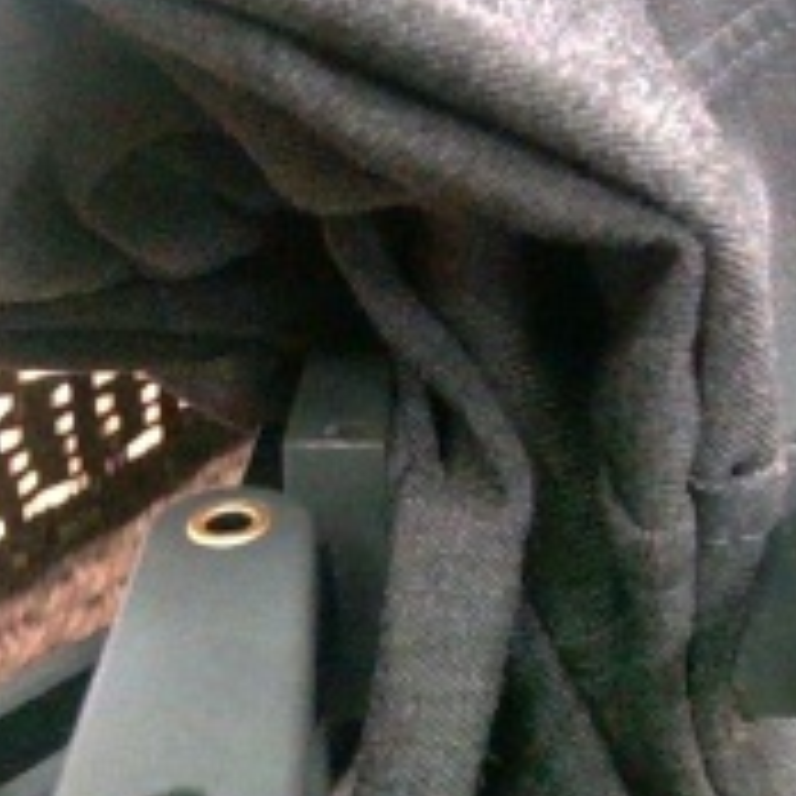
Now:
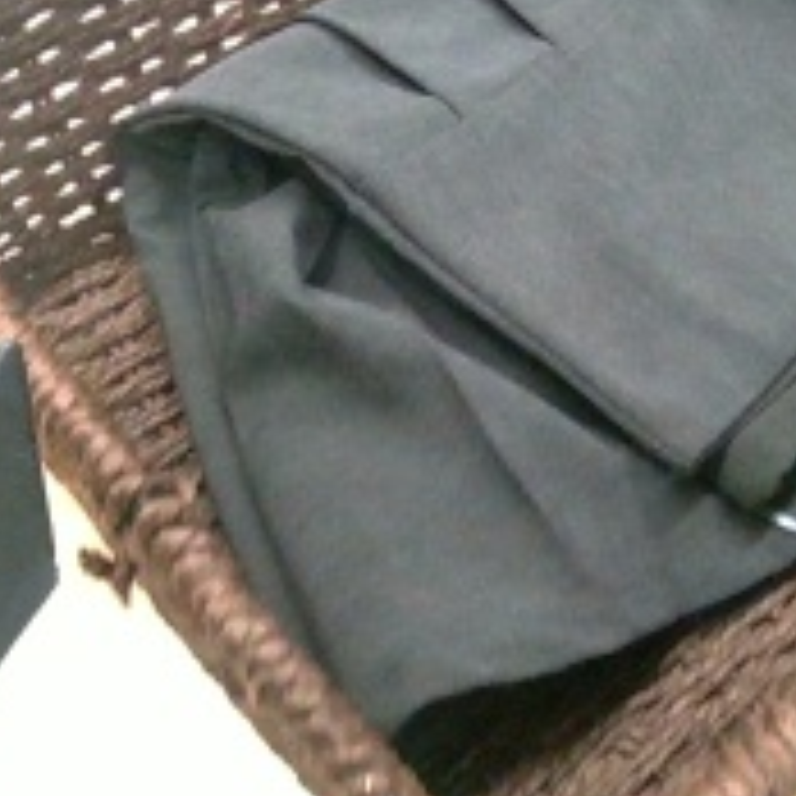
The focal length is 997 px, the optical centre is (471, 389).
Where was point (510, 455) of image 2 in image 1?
out of view
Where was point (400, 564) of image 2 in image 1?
out of view
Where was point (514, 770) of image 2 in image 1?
out of view
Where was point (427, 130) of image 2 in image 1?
hidden
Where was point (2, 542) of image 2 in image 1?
on the gripper
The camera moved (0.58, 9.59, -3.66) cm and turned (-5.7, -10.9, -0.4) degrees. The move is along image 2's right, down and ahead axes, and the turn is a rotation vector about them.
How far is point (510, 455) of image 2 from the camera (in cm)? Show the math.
In image 1: out of view, so can't triangulate
Depth ≈ 22.7 cm
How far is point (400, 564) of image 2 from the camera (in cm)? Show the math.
In image 1: out of view, so can't triangulate
Depth ≈ 21.8 cm
